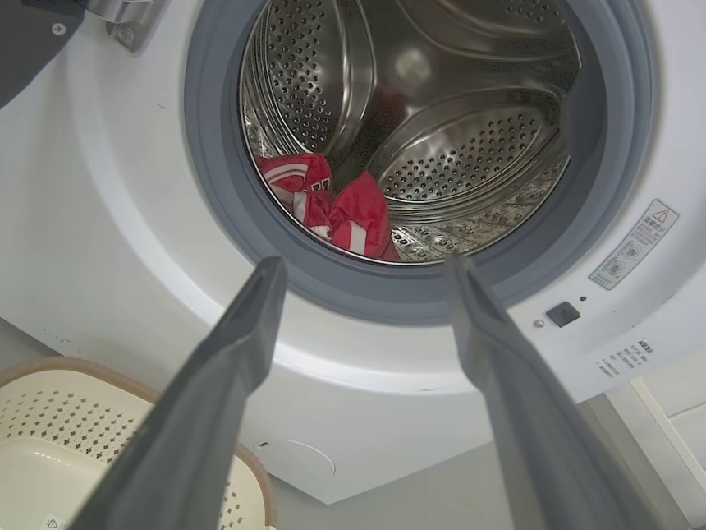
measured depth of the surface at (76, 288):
418 mm
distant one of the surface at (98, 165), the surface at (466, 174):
the surface at (466, 174)
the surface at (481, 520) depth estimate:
849 mm
